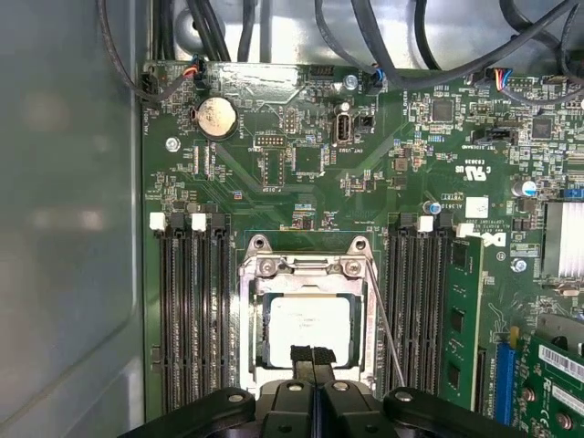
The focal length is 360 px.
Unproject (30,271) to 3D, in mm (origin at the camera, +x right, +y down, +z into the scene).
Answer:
(-80, 15, 109)

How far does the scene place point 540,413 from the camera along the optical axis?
7.09 inches

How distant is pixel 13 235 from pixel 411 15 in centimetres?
22.1

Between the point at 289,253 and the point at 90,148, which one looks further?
the point at 289,253

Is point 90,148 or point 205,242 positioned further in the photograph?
point 205,242

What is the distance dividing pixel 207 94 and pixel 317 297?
0.124 m

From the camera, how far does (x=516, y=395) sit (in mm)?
198

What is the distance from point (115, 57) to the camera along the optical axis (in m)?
0.153

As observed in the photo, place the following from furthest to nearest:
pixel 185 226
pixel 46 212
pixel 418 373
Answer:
pixel 418 373 > pixel 185 226 > pixel 46 212

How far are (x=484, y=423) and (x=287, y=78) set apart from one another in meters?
0.173

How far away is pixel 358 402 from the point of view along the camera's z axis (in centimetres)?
10.3

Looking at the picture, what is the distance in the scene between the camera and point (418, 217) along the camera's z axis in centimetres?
19.4

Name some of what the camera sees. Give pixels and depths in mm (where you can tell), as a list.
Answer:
- thin socket lever wire (384, 318)
- cpu (311, 321): 195 mm

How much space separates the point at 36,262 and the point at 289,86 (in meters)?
0.143

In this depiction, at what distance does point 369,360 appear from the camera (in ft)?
0.676

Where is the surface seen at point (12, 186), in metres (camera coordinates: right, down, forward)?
(-0.079, -0.010, 0.101)

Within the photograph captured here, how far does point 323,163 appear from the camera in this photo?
0.198 meters

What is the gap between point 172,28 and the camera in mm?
205
